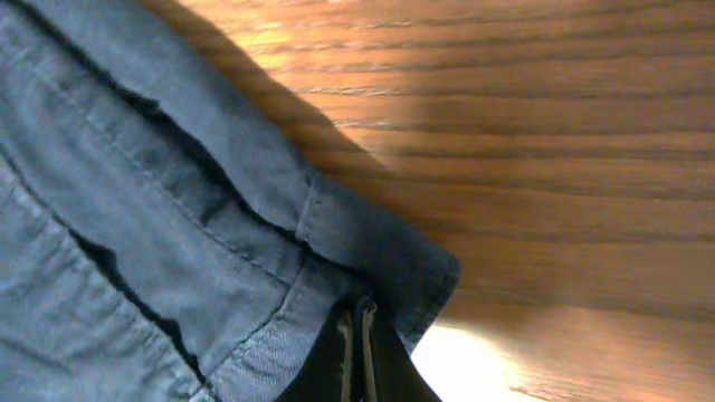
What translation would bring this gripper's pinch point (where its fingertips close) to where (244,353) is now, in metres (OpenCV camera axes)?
(-0.031, 0.009, 0.007)

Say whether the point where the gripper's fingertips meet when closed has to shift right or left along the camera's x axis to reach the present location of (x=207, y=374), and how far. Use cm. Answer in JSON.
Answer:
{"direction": "left", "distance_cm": 4.3}

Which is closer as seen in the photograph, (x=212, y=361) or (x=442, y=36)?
(x=442, y=36)

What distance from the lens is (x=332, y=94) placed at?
93 mm

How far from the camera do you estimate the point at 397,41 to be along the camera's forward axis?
86 mm

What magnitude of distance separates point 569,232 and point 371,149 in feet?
0.167

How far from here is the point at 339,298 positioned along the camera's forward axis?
3.72 inches

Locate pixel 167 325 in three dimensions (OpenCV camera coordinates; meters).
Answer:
(-0.057, 0.038, 0.110)

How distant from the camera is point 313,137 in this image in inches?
3.78

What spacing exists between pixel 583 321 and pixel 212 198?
101 mm

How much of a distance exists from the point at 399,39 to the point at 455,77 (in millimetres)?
16

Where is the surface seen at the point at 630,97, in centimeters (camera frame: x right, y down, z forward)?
(5.8, -2.2, 7.6)

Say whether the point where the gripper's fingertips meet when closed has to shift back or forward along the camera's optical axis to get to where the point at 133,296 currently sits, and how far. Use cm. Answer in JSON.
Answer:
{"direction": "forward", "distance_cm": 1.8}

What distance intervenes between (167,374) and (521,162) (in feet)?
0.384

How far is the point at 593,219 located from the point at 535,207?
0.013 meters

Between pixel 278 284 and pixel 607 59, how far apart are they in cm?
9.3

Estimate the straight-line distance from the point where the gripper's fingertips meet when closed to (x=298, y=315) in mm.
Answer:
15

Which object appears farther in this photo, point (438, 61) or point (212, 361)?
point (212, 361)

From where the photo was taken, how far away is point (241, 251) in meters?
0.100

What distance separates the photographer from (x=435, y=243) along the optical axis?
0.091m

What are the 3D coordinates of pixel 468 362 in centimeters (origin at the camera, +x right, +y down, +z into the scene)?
(3.0, 4.3, 9.6)

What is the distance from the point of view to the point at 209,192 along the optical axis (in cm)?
10.2

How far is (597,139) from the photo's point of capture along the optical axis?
0.079 meters

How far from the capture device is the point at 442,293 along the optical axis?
0.092 metres
